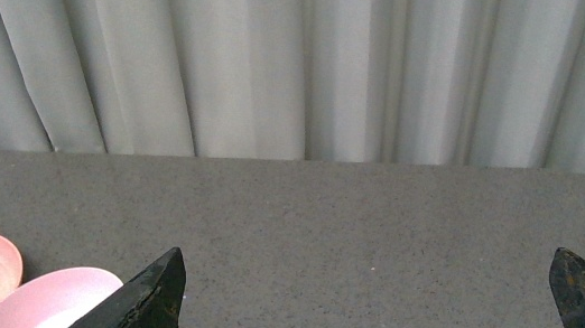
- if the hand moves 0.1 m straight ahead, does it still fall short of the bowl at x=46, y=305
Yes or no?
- yes
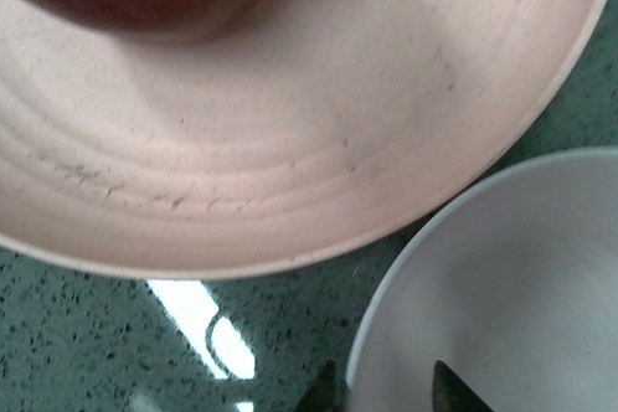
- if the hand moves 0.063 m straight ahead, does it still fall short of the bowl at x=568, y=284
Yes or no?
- no
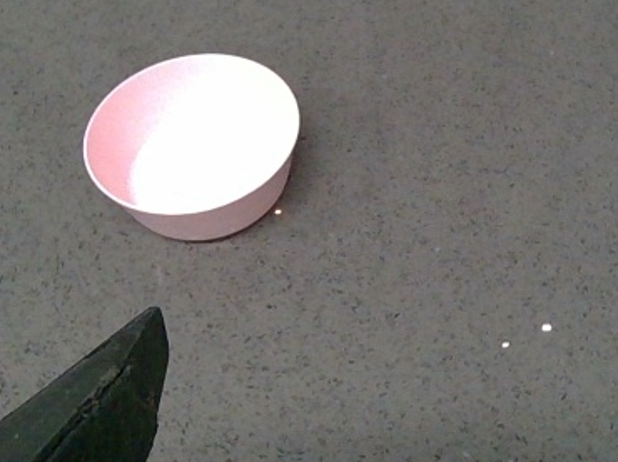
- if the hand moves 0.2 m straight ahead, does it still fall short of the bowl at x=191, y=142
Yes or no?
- yes
